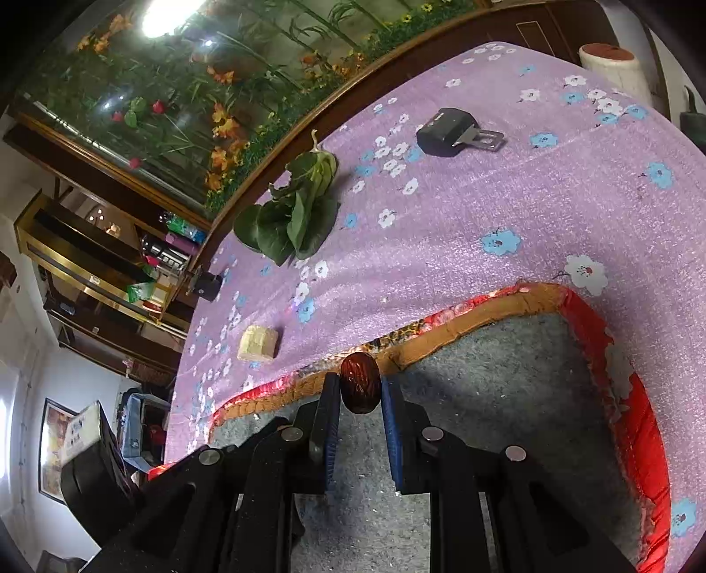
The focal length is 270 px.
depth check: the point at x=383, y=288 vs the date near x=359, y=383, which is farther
the point at x=383, y=288
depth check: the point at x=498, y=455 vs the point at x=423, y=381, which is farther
the point at x=423, y=381
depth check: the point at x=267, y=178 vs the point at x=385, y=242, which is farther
the point at x=267, y=178
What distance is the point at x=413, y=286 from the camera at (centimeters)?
approximately 17.7 centimeters
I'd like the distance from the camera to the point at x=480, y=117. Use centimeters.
approximately 19.6 centimeters
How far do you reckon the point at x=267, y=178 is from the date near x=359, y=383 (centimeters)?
approximately 130.6 centimeters
